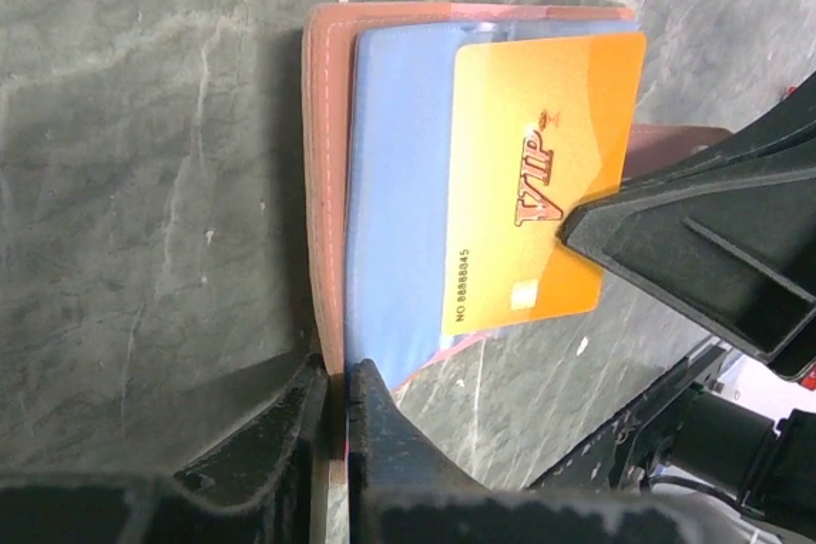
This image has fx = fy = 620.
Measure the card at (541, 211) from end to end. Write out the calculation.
Physical size ≈ 8.4 cm
Edge pixels: (536, 319), (550, 39)
Apparent size = sqrt((550 - 536)^2 + (319 - 39)^2) = 280 px
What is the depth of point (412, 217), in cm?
15.3
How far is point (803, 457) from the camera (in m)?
0.399
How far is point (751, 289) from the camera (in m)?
0.196
